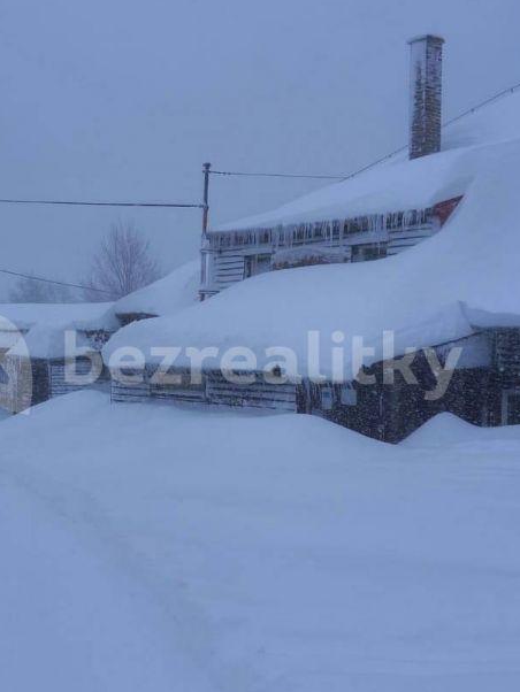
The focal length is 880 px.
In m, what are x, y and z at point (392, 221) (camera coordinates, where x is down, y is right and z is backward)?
(-3.05, 3.24, -21.76)

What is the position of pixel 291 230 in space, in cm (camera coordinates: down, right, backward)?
(-316, 86, -2416)

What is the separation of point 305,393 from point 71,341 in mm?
12609

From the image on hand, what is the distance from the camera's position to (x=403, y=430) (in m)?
18.2

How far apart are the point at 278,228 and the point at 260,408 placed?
6.37 m

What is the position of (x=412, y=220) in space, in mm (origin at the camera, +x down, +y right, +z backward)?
(-3031, 3658, -21455)

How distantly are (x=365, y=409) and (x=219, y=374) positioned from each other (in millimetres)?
4104

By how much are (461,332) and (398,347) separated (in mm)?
1316

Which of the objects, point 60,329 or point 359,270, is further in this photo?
point 60,329

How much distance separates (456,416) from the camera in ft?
57.7

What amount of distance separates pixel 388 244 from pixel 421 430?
22.1 feet

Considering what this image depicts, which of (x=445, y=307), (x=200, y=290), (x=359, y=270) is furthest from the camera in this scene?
(x=200, y=290)

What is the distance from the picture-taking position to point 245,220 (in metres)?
26.7

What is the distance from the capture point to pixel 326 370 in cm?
1676

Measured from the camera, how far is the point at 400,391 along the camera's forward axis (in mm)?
18126

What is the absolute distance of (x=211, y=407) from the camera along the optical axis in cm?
2102

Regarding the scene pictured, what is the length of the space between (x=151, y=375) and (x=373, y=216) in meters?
6.92

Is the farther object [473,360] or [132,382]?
[132,382]

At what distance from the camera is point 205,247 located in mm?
27111

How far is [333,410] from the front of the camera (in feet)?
62.4

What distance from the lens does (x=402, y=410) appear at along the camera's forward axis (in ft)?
59.6

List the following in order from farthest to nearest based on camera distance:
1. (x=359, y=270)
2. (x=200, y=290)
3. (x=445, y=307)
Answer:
1. (x=200, y=290)
2. (x=359, y=270)
3. (x=445, y=307)
